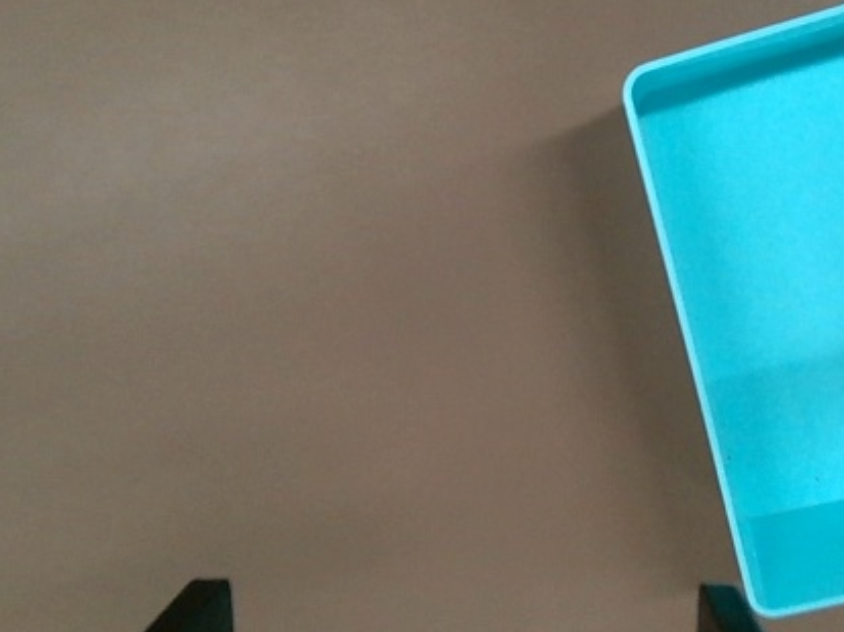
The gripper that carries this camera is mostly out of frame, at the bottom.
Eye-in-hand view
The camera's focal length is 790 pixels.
The fingertips would draw even with the bin located at <828, 211> after a forward move of 0.336 metres.
You point straight at the bin located at <828, 211> after moving 0.201 metres to the right and 0.085 metres up.
